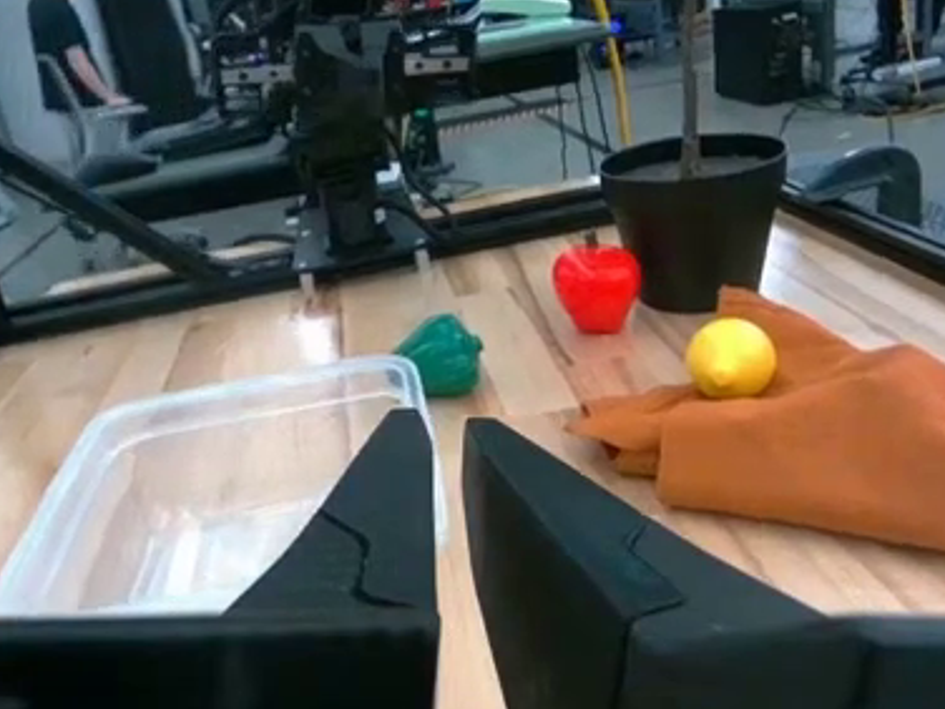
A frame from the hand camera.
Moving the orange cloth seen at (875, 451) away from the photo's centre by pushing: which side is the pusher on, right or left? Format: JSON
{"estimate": "left"}
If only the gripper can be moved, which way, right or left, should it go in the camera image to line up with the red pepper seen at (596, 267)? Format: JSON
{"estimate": "right"}
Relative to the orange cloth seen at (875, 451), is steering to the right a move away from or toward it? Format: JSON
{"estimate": "toward"}
